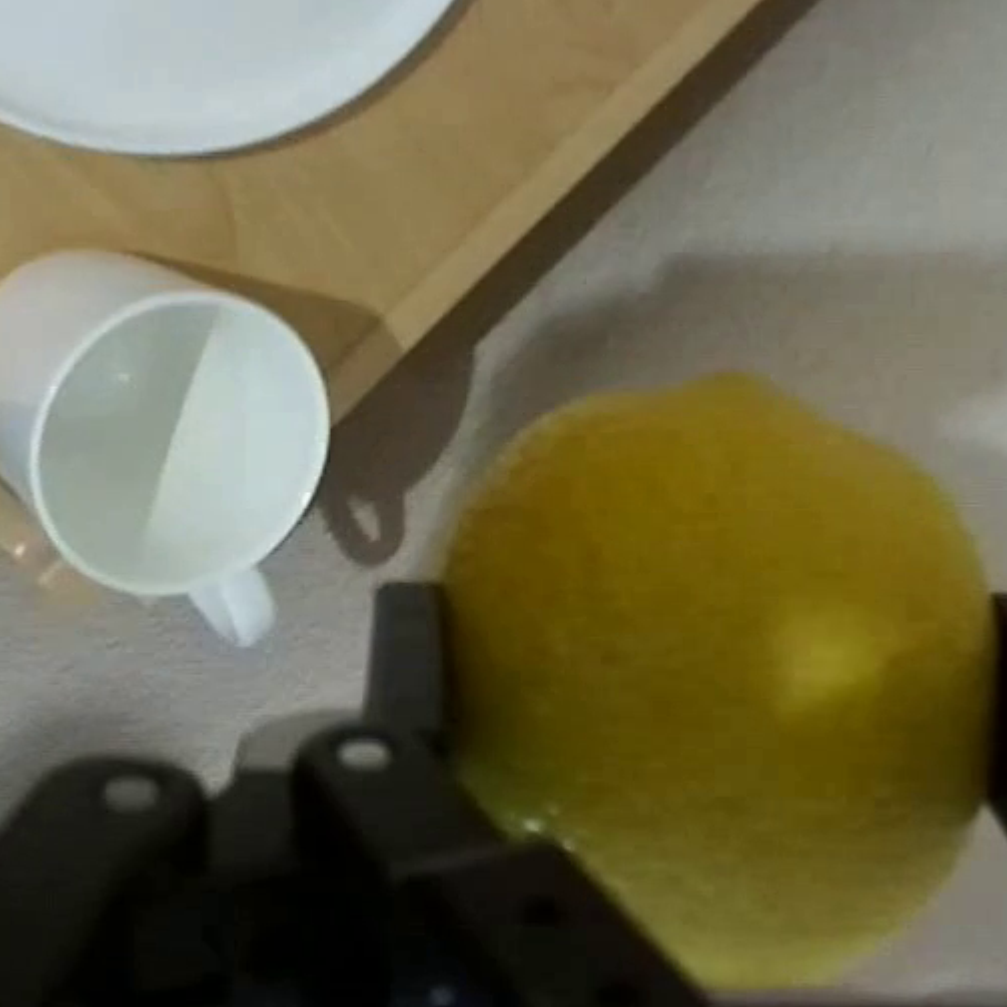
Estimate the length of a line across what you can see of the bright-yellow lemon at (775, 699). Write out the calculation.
Physical size: about 6.3 cm
Edge pixels: (493, 469), (960, 849)
Size in the image = sqrt((960 - 493)^2 + (849 - 469)^2) = 602 px
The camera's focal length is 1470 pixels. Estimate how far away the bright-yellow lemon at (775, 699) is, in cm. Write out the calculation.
Depth = focal length * physical size / size in the image = 1470 * 6.3 / 602 = 15.4 cm
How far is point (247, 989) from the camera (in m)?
0.115
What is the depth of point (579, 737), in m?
0.145
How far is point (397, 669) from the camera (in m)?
0.139
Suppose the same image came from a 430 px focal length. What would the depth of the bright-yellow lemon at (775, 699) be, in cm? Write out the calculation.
Depth = focal length * physical size / size in the image = 430 * 6.3 / 602 = 4.5 cm
